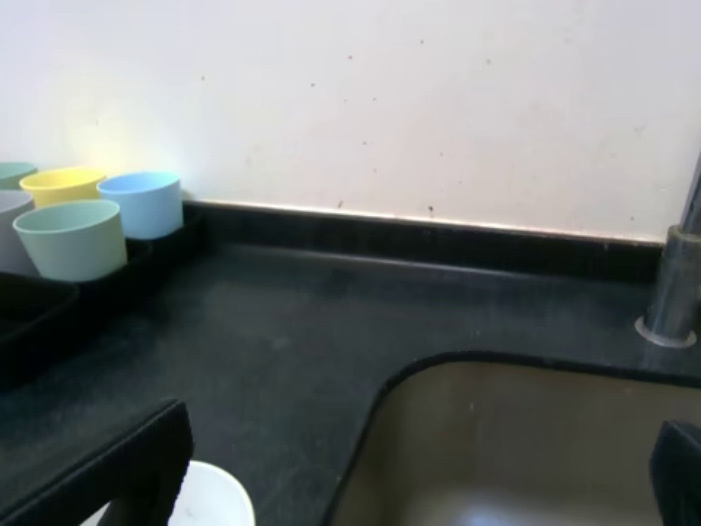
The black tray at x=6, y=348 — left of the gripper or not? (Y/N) Y.
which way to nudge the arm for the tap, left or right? Right.
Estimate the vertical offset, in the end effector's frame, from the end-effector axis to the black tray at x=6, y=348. Down: 13.2 centimeters.
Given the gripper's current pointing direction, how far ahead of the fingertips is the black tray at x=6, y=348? Approx. 18.5 centimeters.
